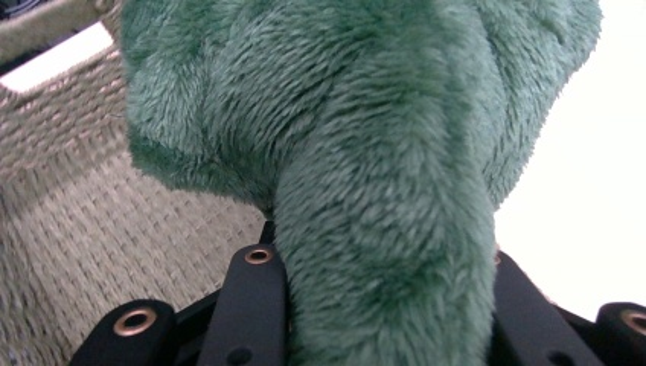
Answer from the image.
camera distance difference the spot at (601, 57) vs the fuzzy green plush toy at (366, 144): 10.6 inches
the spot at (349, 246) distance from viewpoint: 2.5 inches
